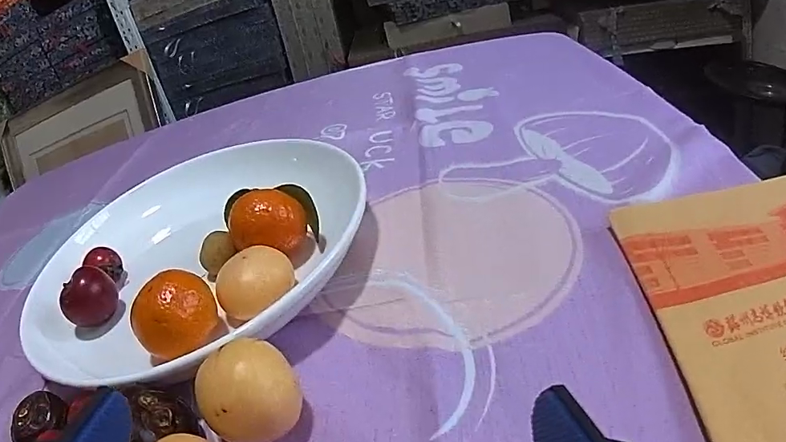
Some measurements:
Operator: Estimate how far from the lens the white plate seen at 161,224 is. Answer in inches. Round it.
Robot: 16 in
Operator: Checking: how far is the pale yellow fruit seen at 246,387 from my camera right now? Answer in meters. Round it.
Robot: 0.19 m
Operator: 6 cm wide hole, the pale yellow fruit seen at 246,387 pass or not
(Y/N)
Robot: Y
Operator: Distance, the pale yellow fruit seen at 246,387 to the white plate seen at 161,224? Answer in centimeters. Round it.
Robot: 25 cm
